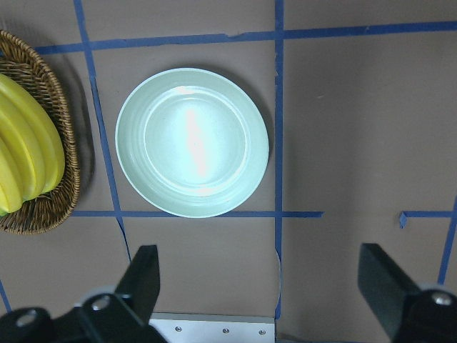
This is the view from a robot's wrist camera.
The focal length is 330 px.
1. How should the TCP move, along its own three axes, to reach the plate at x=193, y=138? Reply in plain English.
7.1 centimeters left, 2.1 centimeters up and 28.7 centimeters forward to get there.
